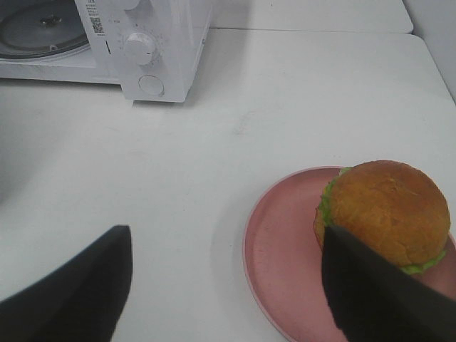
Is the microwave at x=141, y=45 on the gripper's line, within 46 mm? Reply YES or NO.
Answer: NO.
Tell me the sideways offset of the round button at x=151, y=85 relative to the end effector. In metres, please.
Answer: left 0.102
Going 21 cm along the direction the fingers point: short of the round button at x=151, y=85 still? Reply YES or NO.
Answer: YES.
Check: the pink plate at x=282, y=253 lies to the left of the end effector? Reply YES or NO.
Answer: NO.
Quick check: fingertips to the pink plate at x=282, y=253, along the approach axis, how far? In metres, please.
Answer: 0.208
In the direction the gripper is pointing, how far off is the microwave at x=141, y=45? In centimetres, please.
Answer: 36.7
